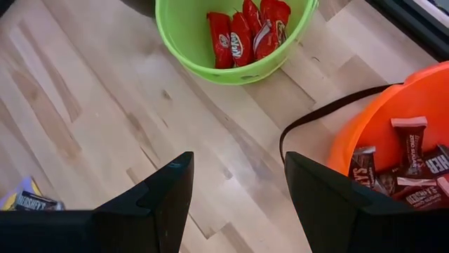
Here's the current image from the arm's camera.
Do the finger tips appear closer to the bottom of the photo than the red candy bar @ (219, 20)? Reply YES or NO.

YES

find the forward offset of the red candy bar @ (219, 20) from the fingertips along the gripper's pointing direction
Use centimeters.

~23.6 centimeters

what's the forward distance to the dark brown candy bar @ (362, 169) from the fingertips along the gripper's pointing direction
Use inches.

~5.1 inches

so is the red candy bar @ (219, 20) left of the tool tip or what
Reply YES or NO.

YES

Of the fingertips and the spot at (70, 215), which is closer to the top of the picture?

The fingertips

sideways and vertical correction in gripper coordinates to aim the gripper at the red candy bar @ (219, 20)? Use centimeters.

Left by 1.7 centimeters, up by 8.0 centimeters

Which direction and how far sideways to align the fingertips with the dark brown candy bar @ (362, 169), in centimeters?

Right by 14.7 centimeters

